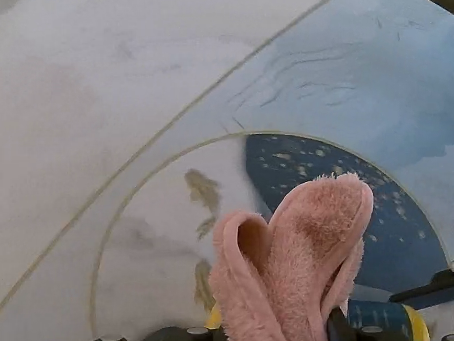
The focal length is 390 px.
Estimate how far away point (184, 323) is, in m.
0.227
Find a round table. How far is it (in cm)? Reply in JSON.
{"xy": [25, 105], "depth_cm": 27.8}
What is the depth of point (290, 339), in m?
0.116
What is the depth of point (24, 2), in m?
0.340
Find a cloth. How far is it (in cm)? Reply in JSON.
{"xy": [293, 267], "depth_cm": 12.7}
